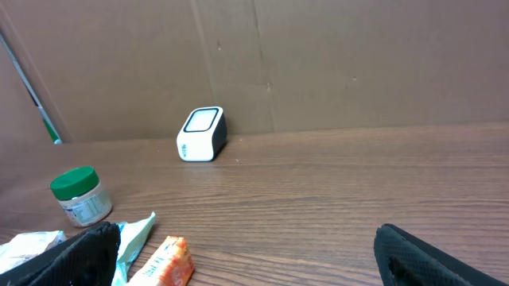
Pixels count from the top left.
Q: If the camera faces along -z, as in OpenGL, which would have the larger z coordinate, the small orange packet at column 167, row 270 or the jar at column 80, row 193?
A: the small orange packet
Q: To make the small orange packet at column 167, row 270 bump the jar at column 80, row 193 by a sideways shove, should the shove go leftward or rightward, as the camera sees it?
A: leftward
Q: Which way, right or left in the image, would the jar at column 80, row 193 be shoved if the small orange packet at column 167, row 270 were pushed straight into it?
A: left
